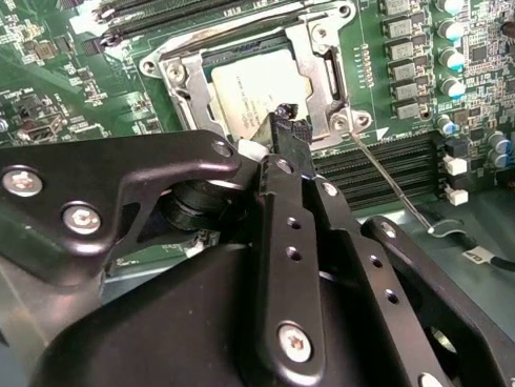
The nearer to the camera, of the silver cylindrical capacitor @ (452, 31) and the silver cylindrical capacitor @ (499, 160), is the silver cylindrical capacitor @ (452, 31).
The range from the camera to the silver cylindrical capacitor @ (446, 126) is 0.21 metres.
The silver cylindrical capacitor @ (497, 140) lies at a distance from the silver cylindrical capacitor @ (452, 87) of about 0.04 metres.
